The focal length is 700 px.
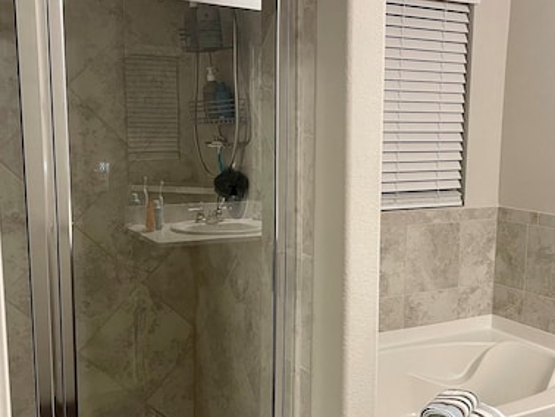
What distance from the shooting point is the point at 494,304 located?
3568 mm

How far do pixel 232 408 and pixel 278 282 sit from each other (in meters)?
0.53

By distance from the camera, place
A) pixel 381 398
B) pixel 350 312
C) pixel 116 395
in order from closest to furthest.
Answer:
pixel 350 312, pixel 116 395, pixel 381 398

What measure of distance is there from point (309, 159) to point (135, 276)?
0.72 m

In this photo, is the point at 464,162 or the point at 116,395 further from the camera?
the point at 464,162

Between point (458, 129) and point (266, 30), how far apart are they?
168 centimetres

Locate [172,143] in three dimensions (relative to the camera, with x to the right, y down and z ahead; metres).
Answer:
(-0.30, -0.19, 2.10)

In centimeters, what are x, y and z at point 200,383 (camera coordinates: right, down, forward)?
(-27, 61, 241)

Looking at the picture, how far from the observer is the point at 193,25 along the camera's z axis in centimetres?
202

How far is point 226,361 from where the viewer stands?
236cm

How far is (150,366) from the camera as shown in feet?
8.04

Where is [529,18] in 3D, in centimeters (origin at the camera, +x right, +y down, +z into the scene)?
(122, -92, 332)

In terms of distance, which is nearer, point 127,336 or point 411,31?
point 127,336

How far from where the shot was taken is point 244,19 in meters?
2.03

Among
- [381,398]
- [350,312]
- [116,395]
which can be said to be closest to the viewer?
[350,312]

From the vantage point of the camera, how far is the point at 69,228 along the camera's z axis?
1764 millimetres

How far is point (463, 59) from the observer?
133 inches

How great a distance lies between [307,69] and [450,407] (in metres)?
1.15

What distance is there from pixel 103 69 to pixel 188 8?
29 cm

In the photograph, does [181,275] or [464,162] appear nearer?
[181,275]

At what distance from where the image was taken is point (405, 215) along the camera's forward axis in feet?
10.7

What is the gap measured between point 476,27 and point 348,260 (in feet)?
6.47

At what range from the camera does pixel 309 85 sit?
6.49 ft
